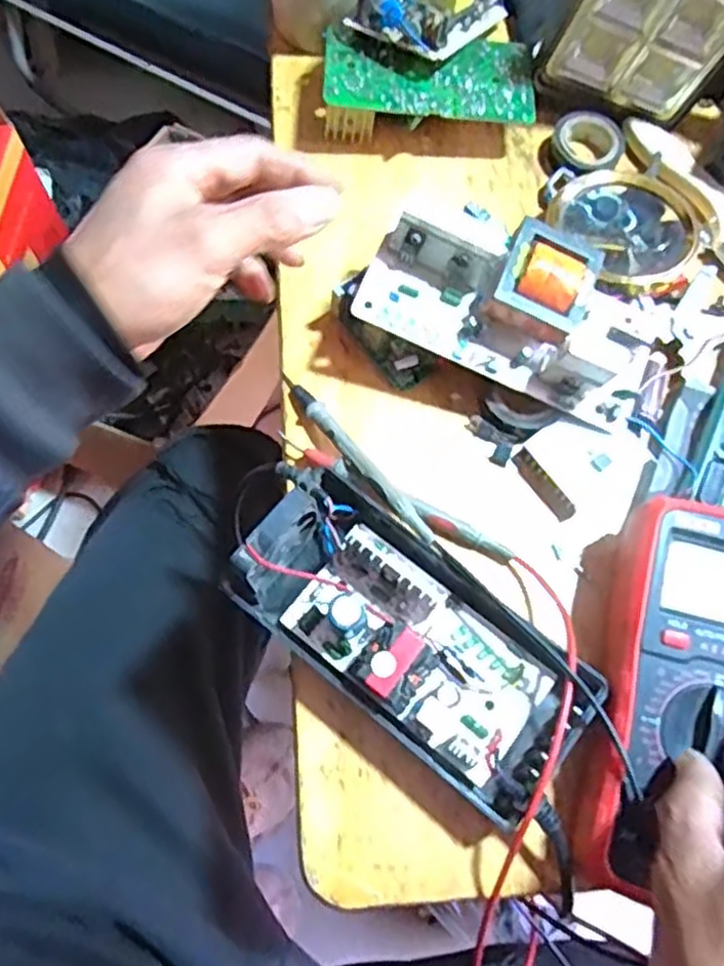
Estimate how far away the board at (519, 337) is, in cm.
41.9
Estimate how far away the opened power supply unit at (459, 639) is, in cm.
37.2
